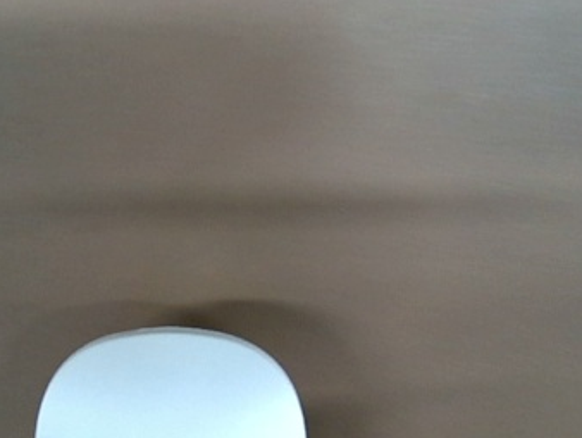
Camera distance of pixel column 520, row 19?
That's 5.8 inches.
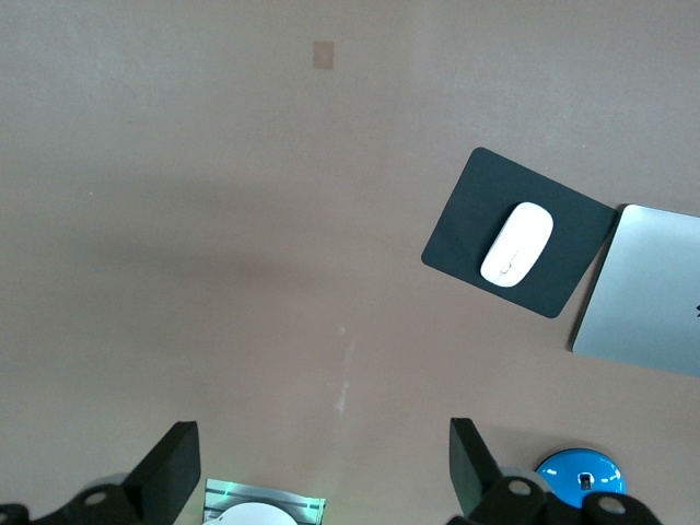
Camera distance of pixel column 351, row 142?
That's 20.5 inches.
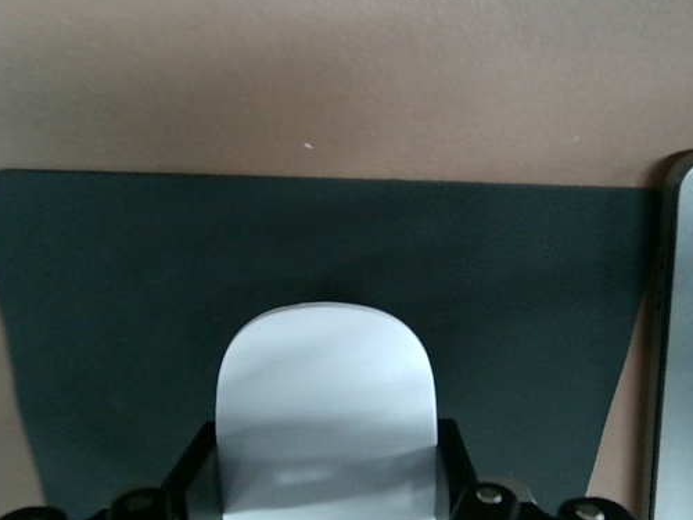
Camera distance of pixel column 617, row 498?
That's 9.1 inches.
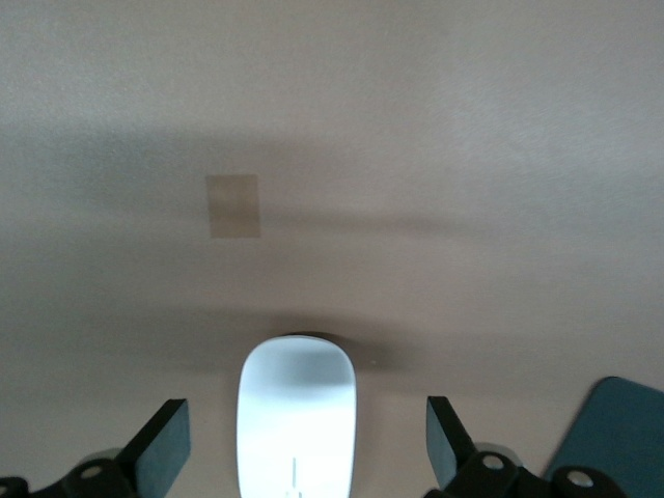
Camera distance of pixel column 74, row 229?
That's 7.5 inches.
